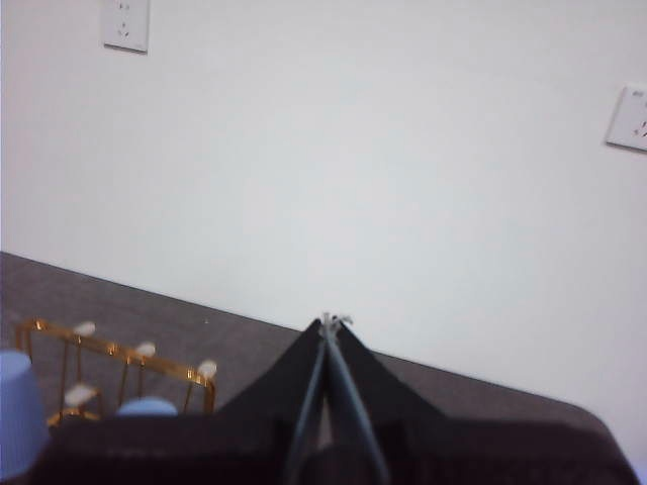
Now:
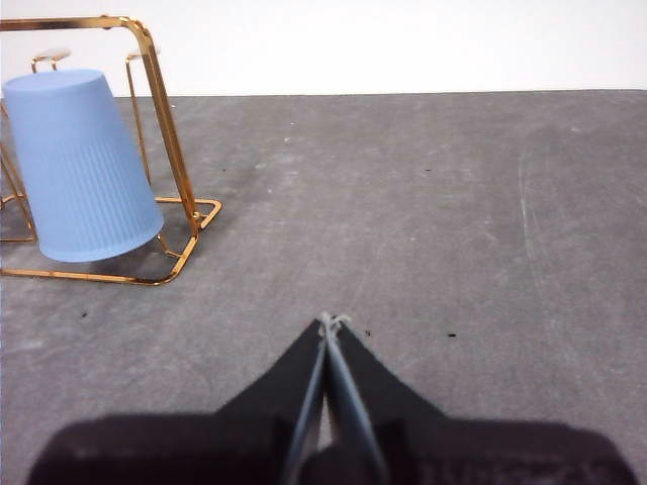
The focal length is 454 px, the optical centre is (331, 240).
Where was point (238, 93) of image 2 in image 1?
[263, 316]
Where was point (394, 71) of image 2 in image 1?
[390, 335]
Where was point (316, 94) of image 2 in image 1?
hidden
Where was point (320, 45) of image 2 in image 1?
[337, 303]
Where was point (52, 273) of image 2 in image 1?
out of view
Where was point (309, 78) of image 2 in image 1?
hidden
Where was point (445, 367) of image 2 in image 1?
out of view
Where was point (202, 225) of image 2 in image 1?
out of view
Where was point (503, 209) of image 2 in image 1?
out of view
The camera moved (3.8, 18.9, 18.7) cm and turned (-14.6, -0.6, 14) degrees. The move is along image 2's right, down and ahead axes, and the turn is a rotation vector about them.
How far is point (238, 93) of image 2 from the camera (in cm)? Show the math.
Match in image 1: (263, 316)
Lens distortion: small
Without the rotation = (263, 316) rotated by (14.6, 0.6, -14) degrees = (275, 214)
Shift in y = 214 − 93 = 121 px
Pixels from centre = 214 − 240 = -26 px
Depth = (focal length × move down − pixels from centre × move ahead) / shift = (454 × 18.9 − (-26) × 18.7) / 121 = (8580.6 − (-486.2)) / 121 = 9066.8 / 121 = 74.9 cm
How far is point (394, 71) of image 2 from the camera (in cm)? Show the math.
Match in image 1: (390, 335)
Lens distortion: small
Without the rotation = (390, 335) rotated by (14.6, 0.6, -14) degrees = (401, 202)
Shift in y = 202 − 71 = 131 px
Pixels from centre = 202 − 240 = -38 px
Depth = (focal length × move down − pixels from centre × move ahead) / shift = (454 × 18.9 − (-38) × 18.7) / 131 = (8580.6 − (-710.6)) / 131 = 9291.2 / 131 = 70.9 cm
